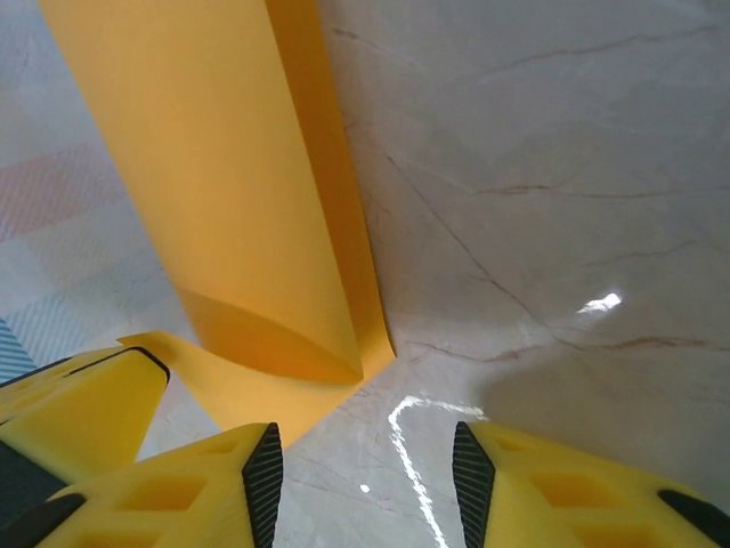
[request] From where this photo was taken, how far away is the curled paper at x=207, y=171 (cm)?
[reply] 10.4 cm from the camera.
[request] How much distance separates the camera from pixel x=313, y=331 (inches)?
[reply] It's 4.2 in away.
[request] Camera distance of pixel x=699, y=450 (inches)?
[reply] Its depth is about 2.7 in.
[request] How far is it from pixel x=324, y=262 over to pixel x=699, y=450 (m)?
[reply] Roughly 0.070 m in a straight line.
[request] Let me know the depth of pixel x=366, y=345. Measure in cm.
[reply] Around 9.9 cm.
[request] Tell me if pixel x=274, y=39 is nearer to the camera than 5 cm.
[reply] no
